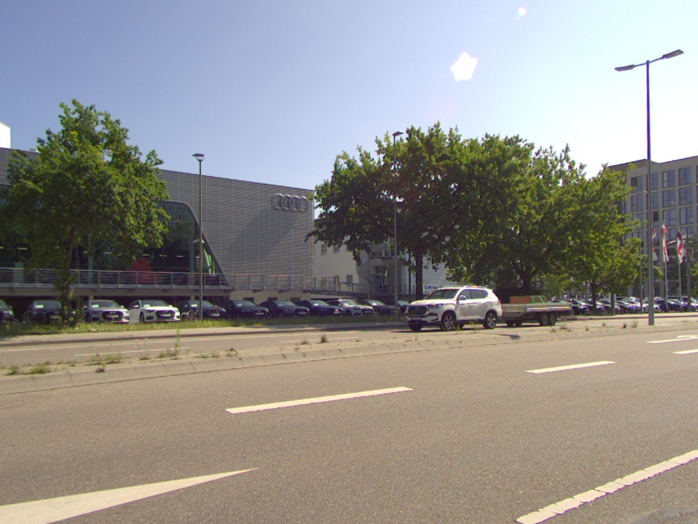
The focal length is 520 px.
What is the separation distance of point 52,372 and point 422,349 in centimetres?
774

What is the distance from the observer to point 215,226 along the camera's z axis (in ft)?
144

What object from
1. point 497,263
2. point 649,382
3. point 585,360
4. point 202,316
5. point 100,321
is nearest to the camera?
point 649,382

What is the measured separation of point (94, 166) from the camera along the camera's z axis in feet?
59.0

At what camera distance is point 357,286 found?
5987cm

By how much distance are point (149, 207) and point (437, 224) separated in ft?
51.2

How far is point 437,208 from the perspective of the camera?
28.0 m

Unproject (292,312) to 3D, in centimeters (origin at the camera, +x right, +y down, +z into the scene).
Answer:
(-332, 275, 2955)

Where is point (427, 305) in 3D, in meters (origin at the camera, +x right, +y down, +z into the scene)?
(3.17, 1.75, 21.83)

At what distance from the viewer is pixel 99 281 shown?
36.1 m

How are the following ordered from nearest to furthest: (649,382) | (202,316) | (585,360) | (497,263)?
(649,382), (585,360), (202,316), (497,263)

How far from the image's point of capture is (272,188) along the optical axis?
47.7 m

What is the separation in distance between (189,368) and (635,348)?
10.8m

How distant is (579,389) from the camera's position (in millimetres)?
8006

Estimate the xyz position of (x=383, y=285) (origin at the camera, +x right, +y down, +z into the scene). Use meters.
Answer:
(3.96, 2.75, 62.56)

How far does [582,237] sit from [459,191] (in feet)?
42.6

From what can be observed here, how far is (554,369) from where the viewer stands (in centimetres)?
962

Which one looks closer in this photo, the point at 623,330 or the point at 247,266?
the point at 623,330

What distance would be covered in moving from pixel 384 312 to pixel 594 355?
19836mm

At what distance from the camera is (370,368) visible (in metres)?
9.14

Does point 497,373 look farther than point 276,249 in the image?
No

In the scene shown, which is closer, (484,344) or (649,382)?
(649,382)

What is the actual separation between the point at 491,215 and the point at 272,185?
24.4 m
